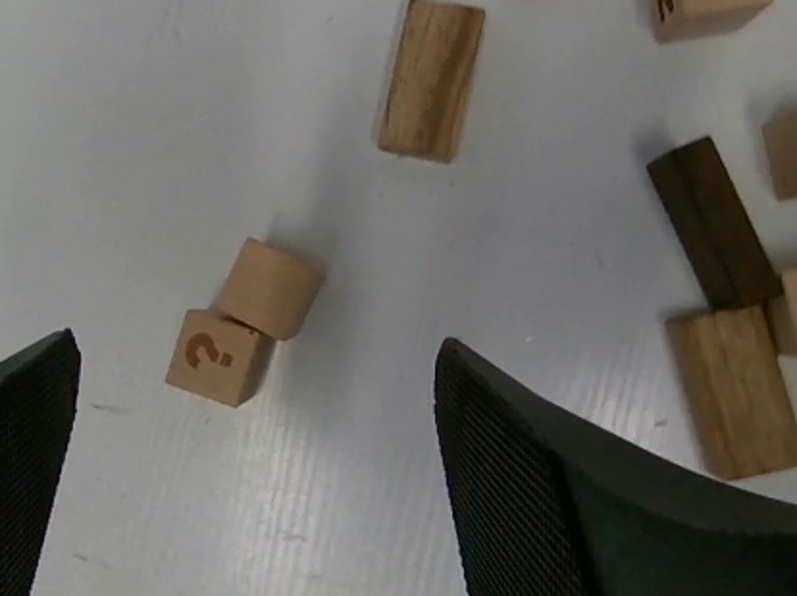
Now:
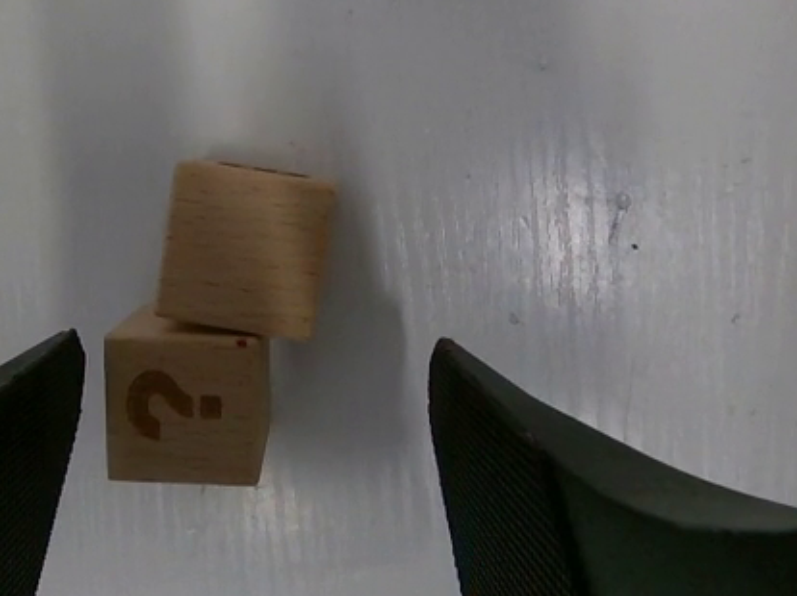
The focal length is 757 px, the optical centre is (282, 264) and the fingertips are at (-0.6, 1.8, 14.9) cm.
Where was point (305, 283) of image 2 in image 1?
[292, 313]
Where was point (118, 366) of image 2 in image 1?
[188, 326]
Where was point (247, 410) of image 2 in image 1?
[244, 367]
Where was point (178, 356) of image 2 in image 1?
[218, 330]
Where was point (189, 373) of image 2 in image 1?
[221, 340]
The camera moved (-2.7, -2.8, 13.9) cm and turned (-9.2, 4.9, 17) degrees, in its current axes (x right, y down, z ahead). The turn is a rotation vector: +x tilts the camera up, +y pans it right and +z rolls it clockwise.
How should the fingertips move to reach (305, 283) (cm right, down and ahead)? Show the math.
Same point in image 1: (292, 313)
Lens distortion: small
With the camera's turn undone = (292, 313) rotated by (9.2, -4.9, -17) degrees = (224, 197)
Disparity in y = 197 - 283 = -86 px
Pixels from centre = 197 - 264 = -67 px
Depth = (focal length × move down - pixels from centre × move ahead) / disparity = (757 × (-2.8) - (-67) × 13.9) / (-86) = (-2119.6 - (-931.3)) / (-86) = -1188.3 / (-86) = 13.8 cm
Right of the camera = (x - centre x) × depth / focal length = (305 - 282) × 13.8 / 757 = 0.4 cm
Down from the camera = (y - centre y) × depth / focal length = (283 - 264) × 13.8 / 757 = 0.3 cm
Offset = (right, down, depth) - fingertips = (0.4, 0.3, 13.8) - (-0.6, 1.8, 14.9) = (1.0, -1.5, -1.1) cm
Between the fingers? maybe
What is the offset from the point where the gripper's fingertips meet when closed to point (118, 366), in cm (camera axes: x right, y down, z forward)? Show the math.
Same point in image 1: (188, 326)
Lens distortion: small
With the camera's turn undone = (188, 326) rotated by (9.2, -4.9, -17) degrees = (127, 241)
Disparity in y = 241 - 366 = -125 px
Pixels from centre = 241 - 264 = -23 px
Depth = (focal length × move down - pixels from centre × move ahead) / disparity = (757 × (-2.8) - (-23) × 13.9) / (-125) = (-2119.6 - (-319.7)) / (-125) = -1799.9 / (-125) = 14.4 cm
Right of the camera = (x - centre x) × depth / focal length = (118 - 282) × 14.4 / 757 = -3.1 cm
Down from the camera = (y - centre y) × depth / focal length = (366 - 264) × 14.4 / 757 = 1.9 cm
Offset = (right, down, depth) - fingertips = (-3.1, 1.9, 14.4) - (-0.6, 1.8, 14.9) = (-2.5, 0.1, -0.5) cm
Between the fingers? maybe
